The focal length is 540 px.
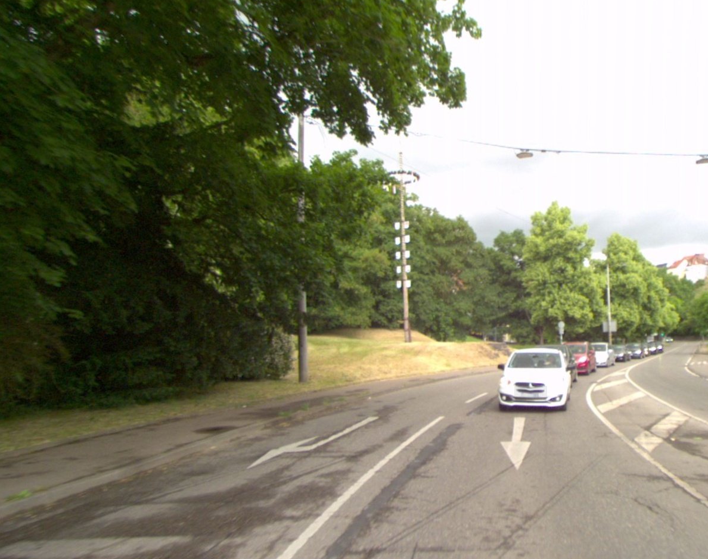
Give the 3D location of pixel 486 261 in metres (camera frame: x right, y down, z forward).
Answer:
(17.72, -2.54, 70.19)

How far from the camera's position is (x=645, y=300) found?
209 feet

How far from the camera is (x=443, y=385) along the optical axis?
21.5 meters

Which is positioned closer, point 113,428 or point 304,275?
point 113,428

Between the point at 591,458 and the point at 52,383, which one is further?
the point at 52,383

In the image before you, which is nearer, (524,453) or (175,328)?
(524,453)

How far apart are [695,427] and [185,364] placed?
12015 mm

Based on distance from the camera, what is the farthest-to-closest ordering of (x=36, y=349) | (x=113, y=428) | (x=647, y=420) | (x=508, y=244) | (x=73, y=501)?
(x=508, y=244)
(x=36, y=349)
(x=113, y=428)
(x=647, y=420)
(x=73, y=501)

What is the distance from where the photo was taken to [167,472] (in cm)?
829

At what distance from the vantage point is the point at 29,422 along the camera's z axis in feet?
45.0

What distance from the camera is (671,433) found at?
8563 mm

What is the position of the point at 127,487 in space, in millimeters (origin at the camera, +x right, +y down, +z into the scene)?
(-2760, 2677, 7540)

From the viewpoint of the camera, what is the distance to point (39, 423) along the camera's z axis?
1349cm

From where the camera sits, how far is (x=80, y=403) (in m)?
14.6

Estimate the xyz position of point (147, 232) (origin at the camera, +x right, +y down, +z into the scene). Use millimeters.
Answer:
(-5103, -1118, 16423)

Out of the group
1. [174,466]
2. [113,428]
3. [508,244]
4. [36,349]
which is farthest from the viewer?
[508,244]

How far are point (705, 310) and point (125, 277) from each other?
54.3 meters

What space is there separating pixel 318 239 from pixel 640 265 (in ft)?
190

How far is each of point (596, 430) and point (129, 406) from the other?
1067cm

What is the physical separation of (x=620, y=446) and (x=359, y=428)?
5367mm

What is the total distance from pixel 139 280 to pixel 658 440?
39.9 feet

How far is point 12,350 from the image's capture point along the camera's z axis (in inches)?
473

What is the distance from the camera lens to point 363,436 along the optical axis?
1037 centimetres
